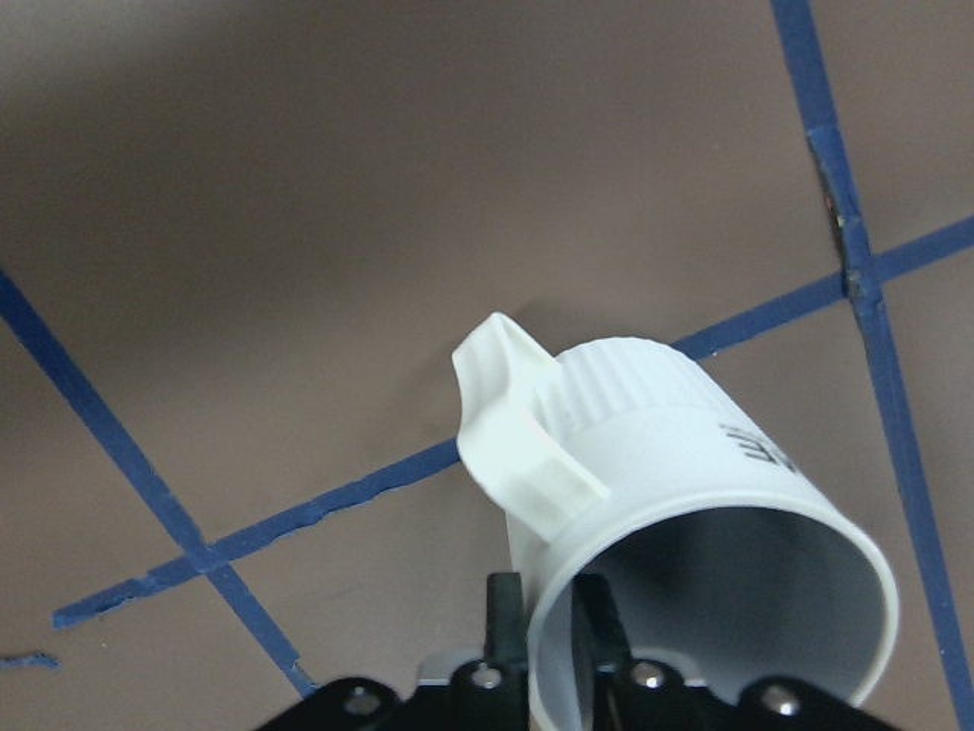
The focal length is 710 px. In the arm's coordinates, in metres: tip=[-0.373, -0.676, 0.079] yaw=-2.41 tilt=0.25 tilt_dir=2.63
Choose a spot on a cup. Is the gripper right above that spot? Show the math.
Cup: at (627, 471)
Going straight down, the gripper lands at: (545, 621)
Gap right in the picture ≈ 0.017 m
Gap up in the picture ≈ 0.037 m
Picture right, in the arm's axes = (cos(yaw), sin(yaw)) = (cos(-2.41), sin(-2.41)) = (-0.744, -0.668)
Picture up, in the arm's axes = (-sin(yaw), cos(yaw)) = (0.668, -0.744)
Move = gap right * picture right + gap up * picture up = 0.017 * (-0.744, -0.668) + 0.037 * (0.668, -0.744) = (0.012, -0.039) m
Goal = tip + move = (-0.373, -0.676) + (0.012, -0.039) = (-0.361, -0.715) m
Length of the move = sqrt(0.012^2 + (-0.039)^2) = 0.041 m
Lined up (within 0.02 m)? 0.041 >= 0.02, so no
